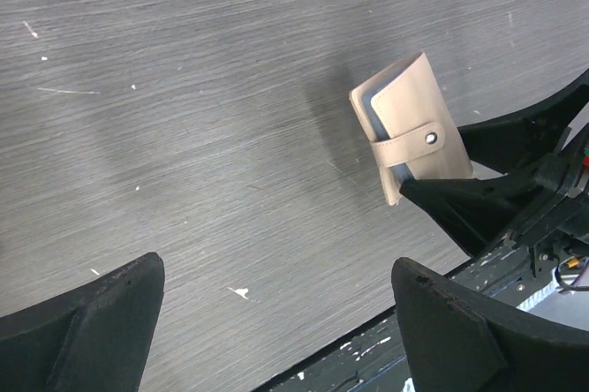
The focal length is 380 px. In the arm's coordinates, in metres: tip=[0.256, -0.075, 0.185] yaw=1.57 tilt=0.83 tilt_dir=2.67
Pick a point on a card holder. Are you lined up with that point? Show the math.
Card holder: at (412, 124)
Going straight down, the gripper lands at: (181, 206)
Offset right in the image ≈ 0.154 m
Offset up in the image ≈ 0.064 m
Image right, in the arm's axes = (cos(yaw), sin(yaw)) = (cos(1.57), sin(1.57)) = (0.001, 1.000)
Image up, in the arm's axes = (-sin(yaw), cos(yaw)) = (-1.000, 0.001)
Move = offset right × image right + offset up × image up = 0.154 × (0.001, 1.000) + 0.064 × (-1.000, 0.001) = (-0.064, 0.154) m
Target = tip + move = (0.256, -0.075) + (-0.064, 0.154) = (0.192, 0.079) m
Length of the move = √((-0.064)² + 0.154²) = 0.167 m
Lined up (within 0.02 m)? 0.167 ≥ 0.02, so no
